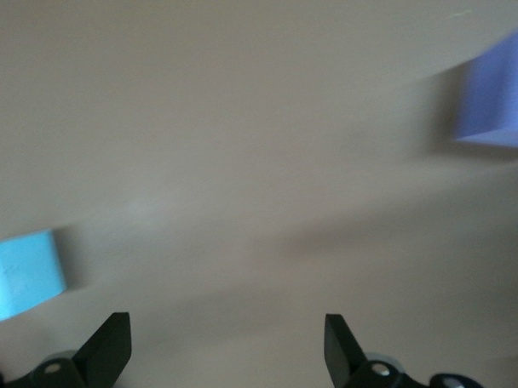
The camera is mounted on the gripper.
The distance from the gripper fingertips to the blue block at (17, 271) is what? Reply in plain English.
The blue block at (17, 271) is 21.0 cm away.
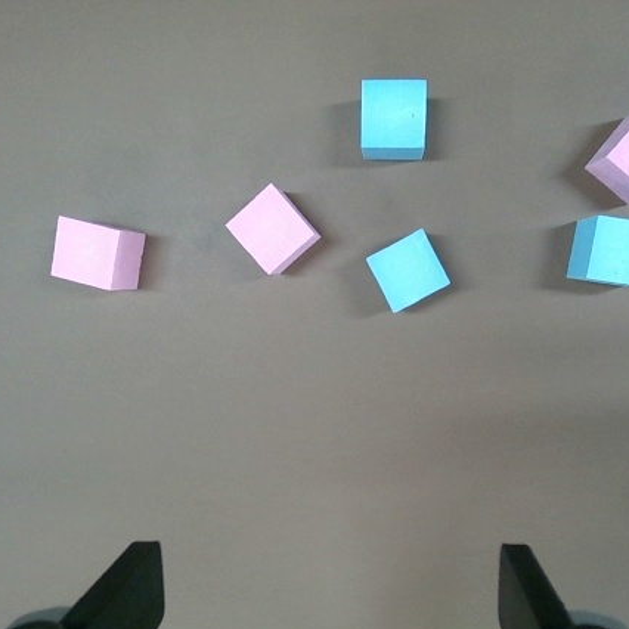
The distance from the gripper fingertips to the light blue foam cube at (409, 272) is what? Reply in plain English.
The light blue foam cube at (409, 272) is 41.1 cm away.
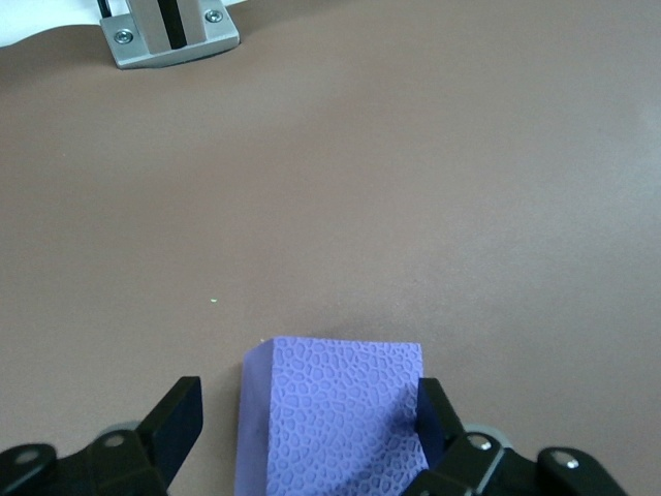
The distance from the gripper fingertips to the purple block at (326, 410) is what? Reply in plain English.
The purple block at (326, 410) is 1.9 cm away.
